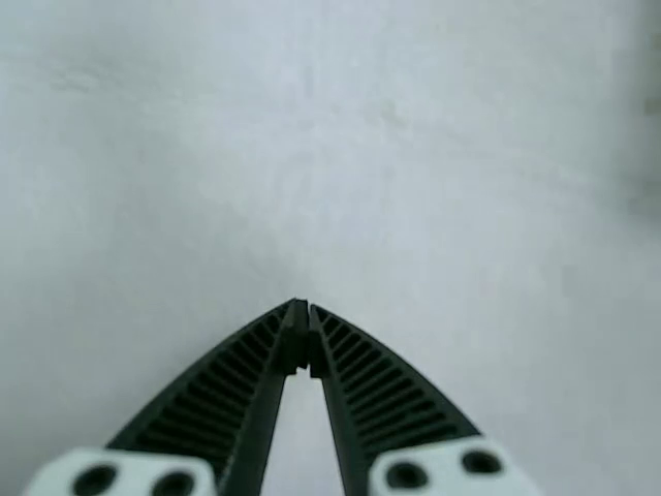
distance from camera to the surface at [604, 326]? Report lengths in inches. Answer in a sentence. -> The estimated depth of the surface at [604, 326] from the camera is 5.7 inches.
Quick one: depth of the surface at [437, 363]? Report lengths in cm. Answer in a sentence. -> The surface at [437, 363] appears at a camera distance of 14.6 centimeters.
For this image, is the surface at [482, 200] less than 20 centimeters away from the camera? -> Yes
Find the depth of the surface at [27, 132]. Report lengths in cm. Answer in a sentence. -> The camera sees the surface at [27, 132] at a depth of 17.0 centimeters.
